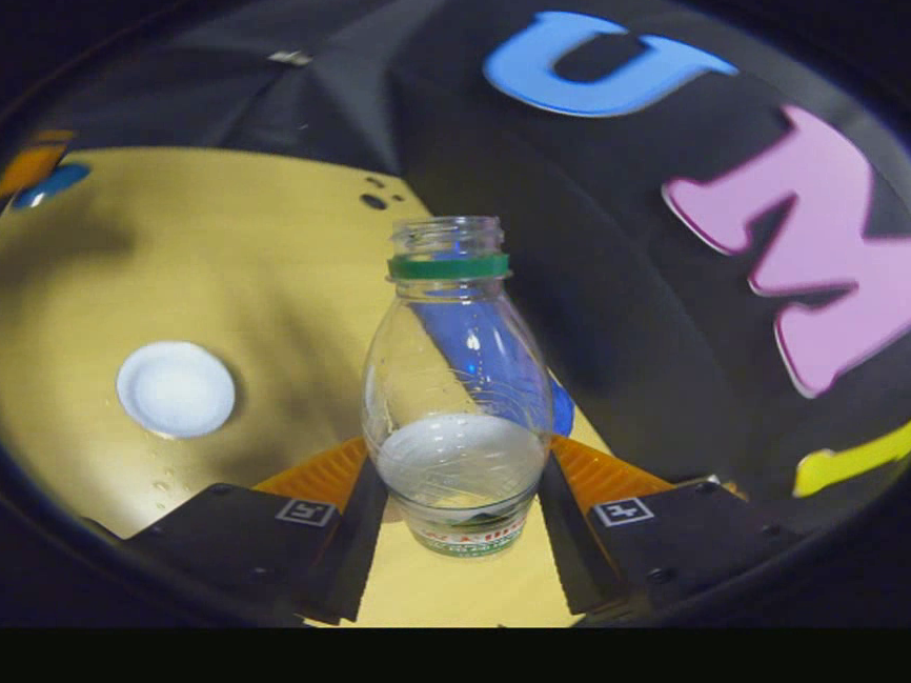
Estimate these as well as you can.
The breadth of the bottle is about 5.5 centimetres.
From the viewpoint of this photo, the bottle is 9.1 centimetres away.
